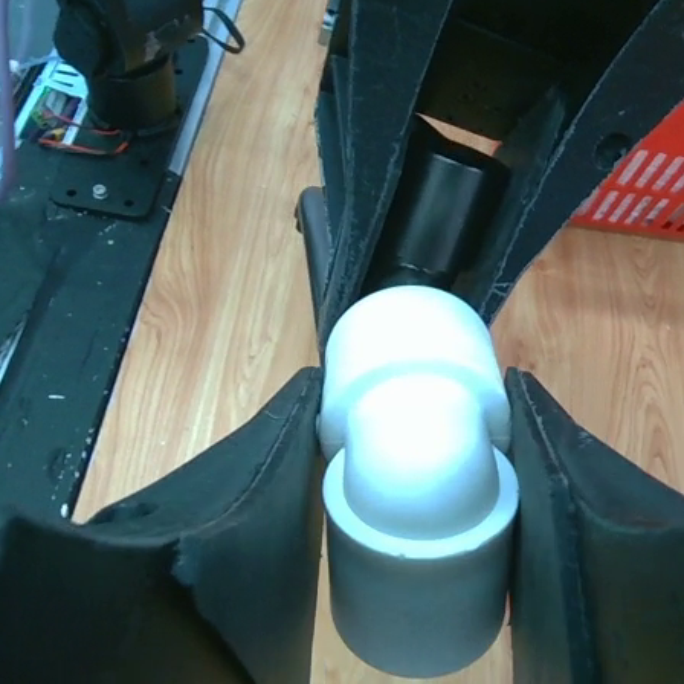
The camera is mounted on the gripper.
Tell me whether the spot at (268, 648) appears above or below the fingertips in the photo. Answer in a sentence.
In the photo, the spot at (268, 648) is below the fingertips.
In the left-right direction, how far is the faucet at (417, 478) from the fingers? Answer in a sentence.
The horizontal offset in the image from the tool tip to the faucet at (417, 478) is 0.7 centimetres to the right.
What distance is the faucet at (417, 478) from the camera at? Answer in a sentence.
The camera is separated from the faucet at (417, 478) by 10.2 centimetres.
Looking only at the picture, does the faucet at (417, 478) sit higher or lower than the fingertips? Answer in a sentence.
In the picture, the faucet at (417, 478) appears lower than the fingertips.
